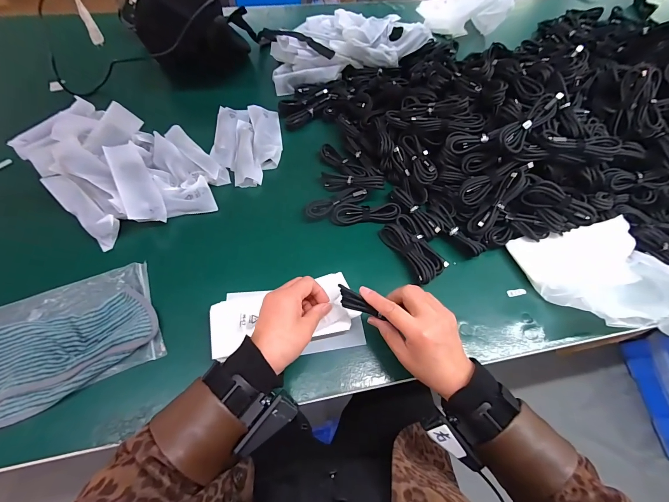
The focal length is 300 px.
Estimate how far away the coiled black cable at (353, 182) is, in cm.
51.6
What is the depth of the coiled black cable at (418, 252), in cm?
46.9
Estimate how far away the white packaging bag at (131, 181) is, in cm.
47.6
